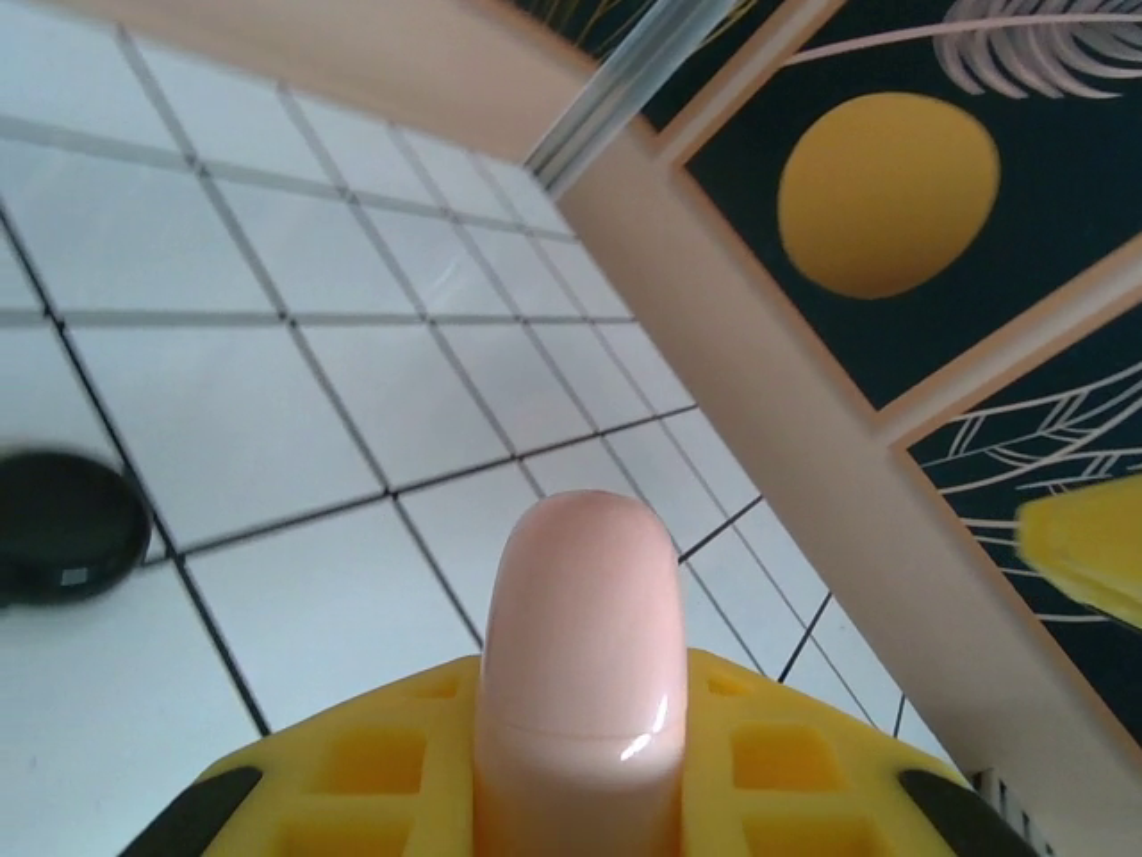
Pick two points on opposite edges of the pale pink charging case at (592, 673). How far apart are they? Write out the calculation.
True span ≈ 2.1 cm
Edge pixels: (480, 673), (687, 673)
Span in the image = 687 − 480 = 207 px
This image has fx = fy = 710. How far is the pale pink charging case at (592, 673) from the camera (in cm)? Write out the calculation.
Distance from the camera = focal length × true span ÷ span in the image = 710 × 2.1 ÷ 207 = 7.2 cm
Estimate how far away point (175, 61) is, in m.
0.397
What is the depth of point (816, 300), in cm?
66.1
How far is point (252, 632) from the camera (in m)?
0.234
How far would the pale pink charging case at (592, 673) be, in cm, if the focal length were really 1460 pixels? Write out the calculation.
Distance from the camera = focal length × true span ÷ span in the image = 1460 × 2.1 ÷ 207 = 14.8 cm
